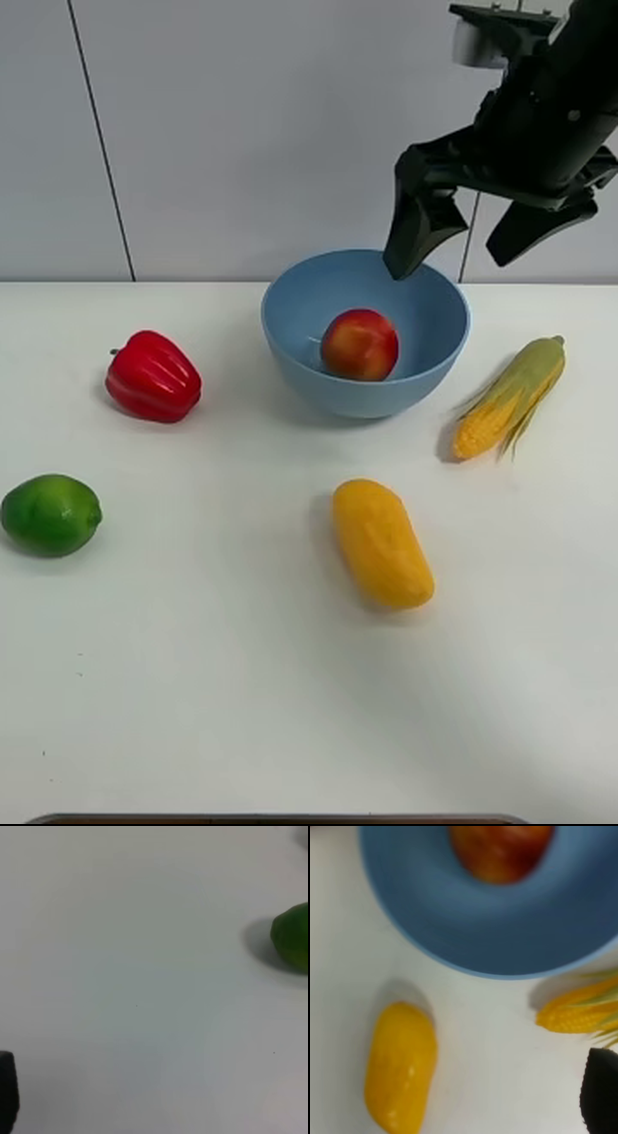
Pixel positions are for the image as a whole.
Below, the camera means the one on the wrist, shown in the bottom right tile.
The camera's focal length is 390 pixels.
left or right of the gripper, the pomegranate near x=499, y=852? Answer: Right, judging by the image.
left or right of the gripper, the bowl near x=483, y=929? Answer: Right, judging by the image.
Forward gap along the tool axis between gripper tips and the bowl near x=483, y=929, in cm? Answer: The bowl near x=483, y=929 is 21.7 centimeters ahead.
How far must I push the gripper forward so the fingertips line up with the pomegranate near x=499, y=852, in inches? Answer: Roughly 7.4 inches.
